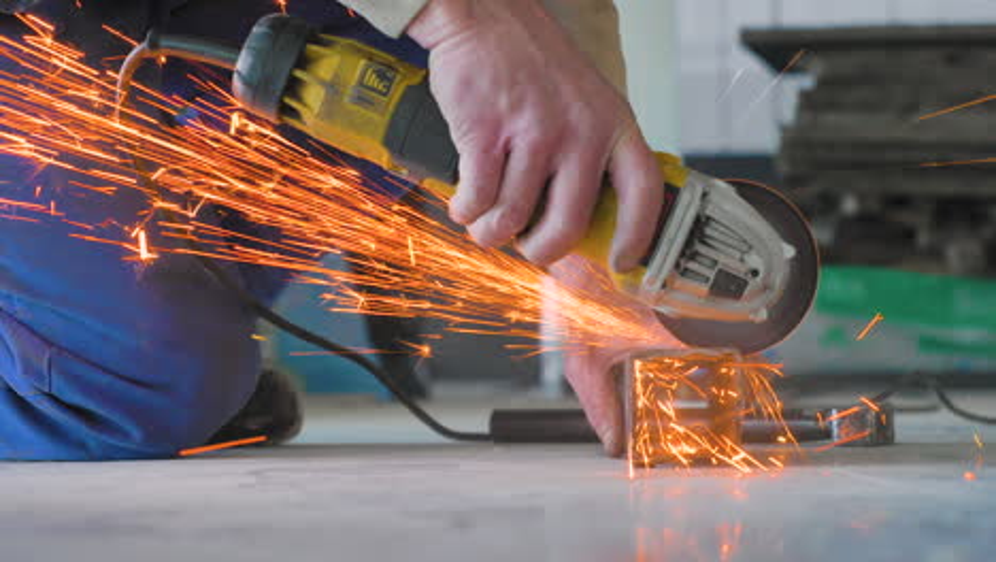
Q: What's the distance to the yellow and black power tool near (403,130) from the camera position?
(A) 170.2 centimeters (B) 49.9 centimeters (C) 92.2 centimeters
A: C
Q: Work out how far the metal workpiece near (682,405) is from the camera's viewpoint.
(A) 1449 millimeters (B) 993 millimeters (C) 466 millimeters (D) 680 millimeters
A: B
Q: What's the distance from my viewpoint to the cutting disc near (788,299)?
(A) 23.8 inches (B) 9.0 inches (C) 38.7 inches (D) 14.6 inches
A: C
